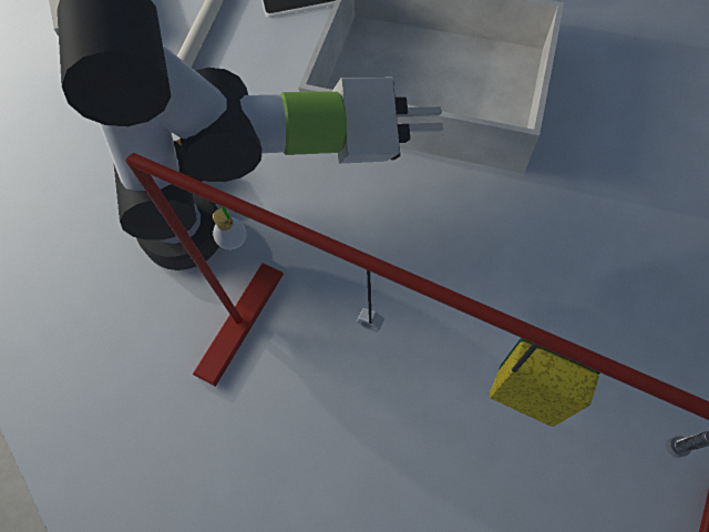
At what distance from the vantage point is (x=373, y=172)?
2.544ft

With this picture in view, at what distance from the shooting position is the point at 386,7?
0.871 m

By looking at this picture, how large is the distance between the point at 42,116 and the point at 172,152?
1.301ft

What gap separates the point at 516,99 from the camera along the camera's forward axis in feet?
2.682

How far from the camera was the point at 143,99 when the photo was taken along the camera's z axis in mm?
468

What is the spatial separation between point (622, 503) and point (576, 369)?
30.2 centimetres

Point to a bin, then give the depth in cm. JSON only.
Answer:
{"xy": [450, 69], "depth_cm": 84.7}

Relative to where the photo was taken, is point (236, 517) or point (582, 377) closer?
point (582, 377)

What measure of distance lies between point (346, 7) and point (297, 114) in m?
0.340

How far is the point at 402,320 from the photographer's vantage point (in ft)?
2.235

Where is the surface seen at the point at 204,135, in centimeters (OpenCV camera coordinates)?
(-14.8, -12.8, 55.1)

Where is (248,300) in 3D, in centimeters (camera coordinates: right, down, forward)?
(-13.0, 4.3, 68.7)

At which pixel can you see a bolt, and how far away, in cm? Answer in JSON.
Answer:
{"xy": [686, 444], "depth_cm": 33.7}

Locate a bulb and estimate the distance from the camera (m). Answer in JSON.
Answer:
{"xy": [228, 231], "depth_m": 0.402}

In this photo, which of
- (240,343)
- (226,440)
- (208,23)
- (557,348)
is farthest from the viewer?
(208,23)

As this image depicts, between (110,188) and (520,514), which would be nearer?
(520,514)

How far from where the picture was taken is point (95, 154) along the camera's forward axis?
2.646 feet

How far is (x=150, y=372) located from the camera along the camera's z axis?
2.182 ft

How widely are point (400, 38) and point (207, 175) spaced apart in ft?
1.450

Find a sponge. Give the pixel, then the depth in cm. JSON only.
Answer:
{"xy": [544, 385], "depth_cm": 37.7}

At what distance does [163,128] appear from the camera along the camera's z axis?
1.773ft
